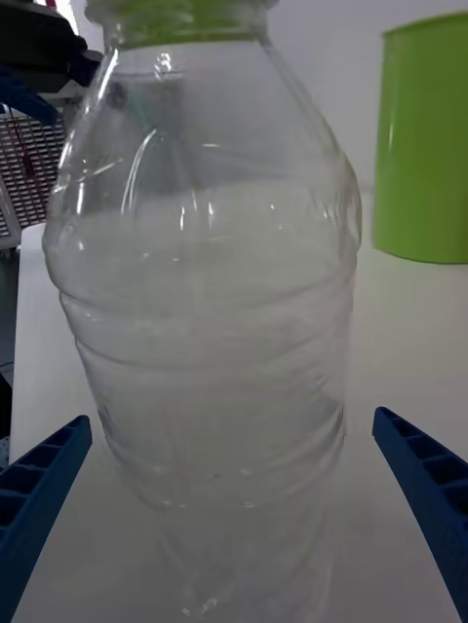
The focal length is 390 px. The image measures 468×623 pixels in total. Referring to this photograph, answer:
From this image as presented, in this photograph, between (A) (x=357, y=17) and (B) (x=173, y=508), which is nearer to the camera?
(B) (x=173, y=508)

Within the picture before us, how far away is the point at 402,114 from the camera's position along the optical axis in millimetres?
371

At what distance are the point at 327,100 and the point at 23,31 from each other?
589 mm

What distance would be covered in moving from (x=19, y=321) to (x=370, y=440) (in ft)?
1.122

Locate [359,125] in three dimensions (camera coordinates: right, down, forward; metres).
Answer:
(0.237, -0.349, 0.698)

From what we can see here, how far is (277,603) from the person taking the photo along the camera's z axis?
14.8 centimetres

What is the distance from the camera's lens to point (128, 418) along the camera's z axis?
22.4 cm

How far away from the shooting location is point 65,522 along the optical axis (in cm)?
18.6

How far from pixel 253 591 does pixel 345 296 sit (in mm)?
260

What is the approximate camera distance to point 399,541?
0.164 meters

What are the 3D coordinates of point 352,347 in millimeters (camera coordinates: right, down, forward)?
(94, 25, 293)

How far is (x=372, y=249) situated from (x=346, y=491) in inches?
13.56

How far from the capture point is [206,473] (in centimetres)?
18.6

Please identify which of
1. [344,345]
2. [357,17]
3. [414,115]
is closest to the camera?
[344,345]

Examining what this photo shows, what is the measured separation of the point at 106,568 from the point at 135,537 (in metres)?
0.016

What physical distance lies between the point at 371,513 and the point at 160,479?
0.332ft

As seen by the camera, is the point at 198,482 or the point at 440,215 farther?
the point at 440,215

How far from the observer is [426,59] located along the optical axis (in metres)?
0.335

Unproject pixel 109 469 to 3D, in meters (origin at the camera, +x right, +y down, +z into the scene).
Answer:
(-0.066, 0.085, 0.209)

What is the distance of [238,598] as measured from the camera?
0.495ft

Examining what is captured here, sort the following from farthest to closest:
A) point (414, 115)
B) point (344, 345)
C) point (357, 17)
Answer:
point (357, 17), point (414, 115), point (344, 345)

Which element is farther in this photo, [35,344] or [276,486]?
[35,344]

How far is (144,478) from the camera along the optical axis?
0.631 ft
